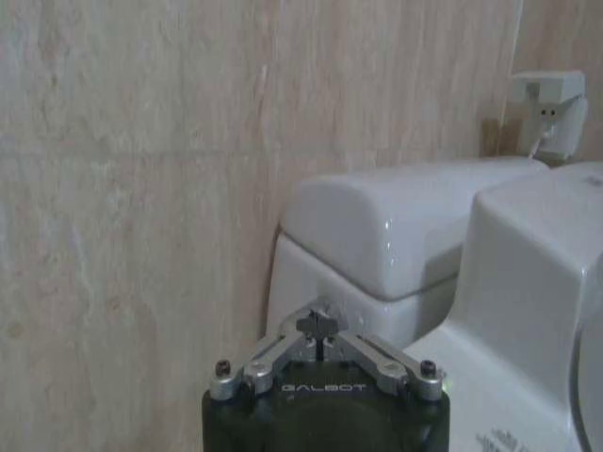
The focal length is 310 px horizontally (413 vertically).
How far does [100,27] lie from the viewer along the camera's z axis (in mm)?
230

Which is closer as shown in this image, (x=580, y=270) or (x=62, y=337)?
(x=580, y=270)

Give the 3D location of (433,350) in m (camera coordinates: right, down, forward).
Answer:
(0.085, 0.060, 0.200)

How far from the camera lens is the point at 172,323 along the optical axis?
30.3cm

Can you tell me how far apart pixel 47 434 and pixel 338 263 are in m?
0.26

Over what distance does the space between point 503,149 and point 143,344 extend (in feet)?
2.78

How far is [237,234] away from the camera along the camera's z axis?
0.34m

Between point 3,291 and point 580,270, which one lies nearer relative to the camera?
point 580,270

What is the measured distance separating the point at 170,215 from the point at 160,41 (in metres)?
0.11

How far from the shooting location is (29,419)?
0.790 feet

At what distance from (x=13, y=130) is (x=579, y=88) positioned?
0.87m

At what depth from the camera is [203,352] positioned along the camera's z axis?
33.0cm

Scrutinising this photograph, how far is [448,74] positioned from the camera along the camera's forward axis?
0.56m

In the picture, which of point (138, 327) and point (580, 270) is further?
point (138, 327)

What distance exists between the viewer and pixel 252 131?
0.33 m

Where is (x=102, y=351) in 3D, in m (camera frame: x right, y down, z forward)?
(-0.178, 0.080, 0.266)

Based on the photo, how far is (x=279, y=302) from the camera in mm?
337

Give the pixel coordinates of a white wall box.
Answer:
[549,107]
